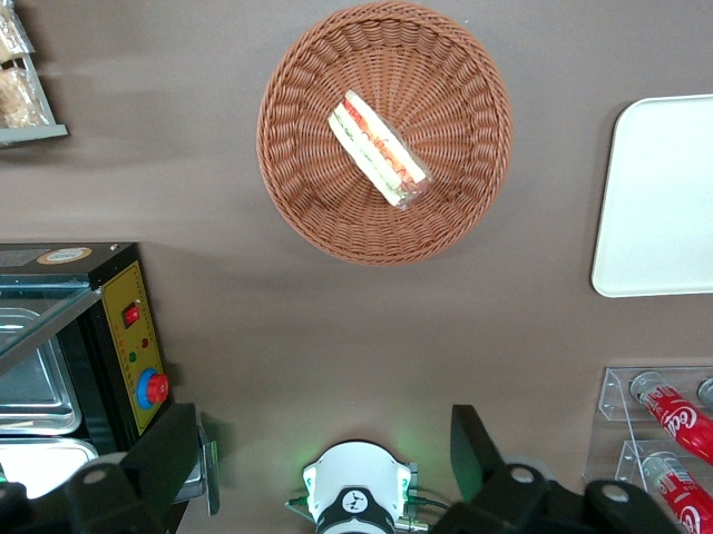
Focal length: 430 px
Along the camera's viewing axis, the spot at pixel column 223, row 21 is 50.2cm out.
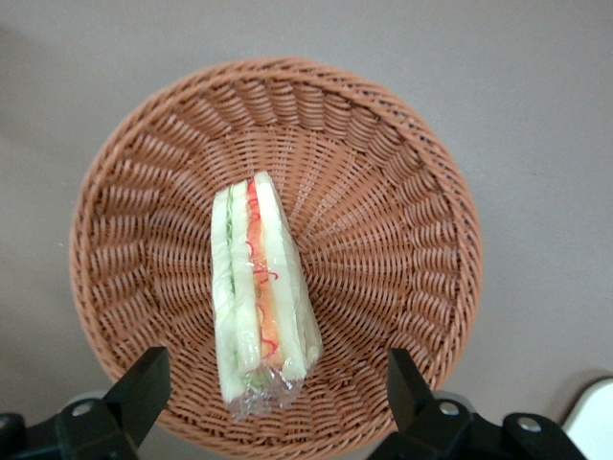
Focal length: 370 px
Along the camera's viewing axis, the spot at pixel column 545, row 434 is 9.2cm out.
